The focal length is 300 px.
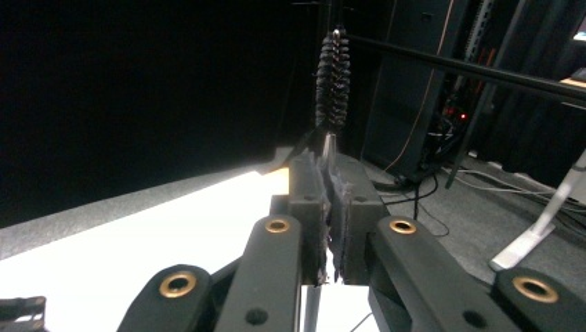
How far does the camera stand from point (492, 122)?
6.065 feet

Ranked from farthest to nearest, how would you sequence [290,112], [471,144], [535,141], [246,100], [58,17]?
1. [471,144]
2. [535,141]
3. [290,112]
4. [246,100]
5. [58,17]

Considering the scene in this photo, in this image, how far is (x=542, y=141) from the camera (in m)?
1.708

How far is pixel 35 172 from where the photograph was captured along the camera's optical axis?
92.8cm

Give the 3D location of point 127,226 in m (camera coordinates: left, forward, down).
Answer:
(0.277, 0.503, 0.102)

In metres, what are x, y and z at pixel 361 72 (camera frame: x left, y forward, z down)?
(-0.316, 1.376, -0.426)

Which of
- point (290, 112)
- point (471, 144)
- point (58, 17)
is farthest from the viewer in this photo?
point (471, 144)

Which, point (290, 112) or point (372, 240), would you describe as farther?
point (290, 112)

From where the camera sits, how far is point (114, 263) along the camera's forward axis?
0.439 metres

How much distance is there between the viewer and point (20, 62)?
806mm

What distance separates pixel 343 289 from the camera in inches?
16.57

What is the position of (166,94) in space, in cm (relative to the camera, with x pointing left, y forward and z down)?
(45.2, 107.5, -25.4)

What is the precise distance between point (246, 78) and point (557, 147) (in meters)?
1.734

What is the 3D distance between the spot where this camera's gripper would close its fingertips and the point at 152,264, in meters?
0.417

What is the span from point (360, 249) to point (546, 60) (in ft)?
6.960

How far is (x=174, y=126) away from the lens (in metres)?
1.142

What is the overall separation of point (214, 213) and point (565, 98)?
35.05 inches

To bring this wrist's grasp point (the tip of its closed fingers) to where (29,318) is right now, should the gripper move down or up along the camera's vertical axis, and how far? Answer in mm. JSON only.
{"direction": "down", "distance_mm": 133}

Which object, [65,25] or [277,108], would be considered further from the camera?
[277,108]

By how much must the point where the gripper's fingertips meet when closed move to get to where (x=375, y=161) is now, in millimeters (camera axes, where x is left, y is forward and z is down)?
(-466, 1612, -32)

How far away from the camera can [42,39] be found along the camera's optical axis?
0.807 meters

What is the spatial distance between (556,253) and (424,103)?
2.899 feet

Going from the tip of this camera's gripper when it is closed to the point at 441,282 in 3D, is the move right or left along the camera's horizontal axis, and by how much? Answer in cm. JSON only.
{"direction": "right", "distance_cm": 1.8}

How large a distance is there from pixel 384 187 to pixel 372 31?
0.796m

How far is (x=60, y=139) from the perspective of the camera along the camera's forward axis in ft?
3.052

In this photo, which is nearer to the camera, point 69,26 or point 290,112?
point 69,26

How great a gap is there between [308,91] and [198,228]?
115.5 cm
